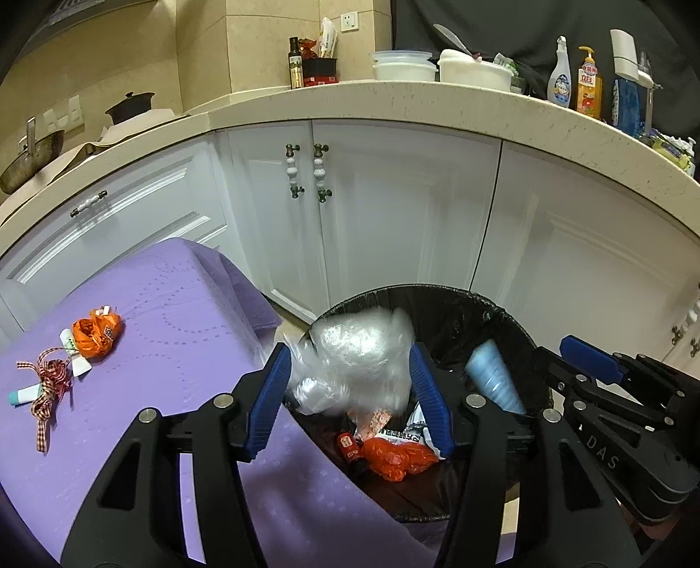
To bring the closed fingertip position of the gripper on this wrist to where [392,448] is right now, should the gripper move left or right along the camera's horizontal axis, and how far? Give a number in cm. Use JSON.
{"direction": "right", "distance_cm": 5.1}

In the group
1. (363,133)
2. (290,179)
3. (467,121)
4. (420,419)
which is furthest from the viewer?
(290,179)

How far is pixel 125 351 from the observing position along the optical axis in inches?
6.82

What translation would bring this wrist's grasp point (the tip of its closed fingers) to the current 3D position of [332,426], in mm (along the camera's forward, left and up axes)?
(178, 25, -149)

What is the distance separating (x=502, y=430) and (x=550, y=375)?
0.09 m

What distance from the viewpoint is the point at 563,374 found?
0.11 m

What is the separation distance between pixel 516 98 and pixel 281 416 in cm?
38.1

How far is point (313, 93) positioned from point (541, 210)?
403 mm

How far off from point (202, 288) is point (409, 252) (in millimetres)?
361

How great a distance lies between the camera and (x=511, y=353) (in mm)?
278

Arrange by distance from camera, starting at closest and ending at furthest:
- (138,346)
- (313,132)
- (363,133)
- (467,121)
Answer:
(138,346), (467,121), (363,133), (313,132)

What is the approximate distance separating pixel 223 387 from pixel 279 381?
0.292ft

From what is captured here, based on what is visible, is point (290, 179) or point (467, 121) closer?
point (467, 121)

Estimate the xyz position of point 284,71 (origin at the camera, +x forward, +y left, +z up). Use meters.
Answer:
(0.767, 0.257, 0.796)

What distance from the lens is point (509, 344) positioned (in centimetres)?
28.2

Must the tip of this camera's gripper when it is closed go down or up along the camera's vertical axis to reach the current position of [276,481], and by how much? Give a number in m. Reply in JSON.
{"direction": "down", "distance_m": 0.072}

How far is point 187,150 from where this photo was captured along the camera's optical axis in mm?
597

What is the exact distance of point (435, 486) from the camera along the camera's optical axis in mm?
245

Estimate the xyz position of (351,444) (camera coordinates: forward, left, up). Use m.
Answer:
(0.307, 0.001, -0.211)

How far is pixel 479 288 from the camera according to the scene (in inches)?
16.98

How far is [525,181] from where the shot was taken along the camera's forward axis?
0.953 ft

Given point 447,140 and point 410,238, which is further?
point 410,238

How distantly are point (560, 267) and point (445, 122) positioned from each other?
0.26 meters

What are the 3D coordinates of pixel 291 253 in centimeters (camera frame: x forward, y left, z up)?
(73.4, 16.8, 8.0)

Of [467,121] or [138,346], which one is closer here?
[138,346]

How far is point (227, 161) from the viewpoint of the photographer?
26.94 inches

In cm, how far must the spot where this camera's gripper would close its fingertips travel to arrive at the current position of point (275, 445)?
7.3
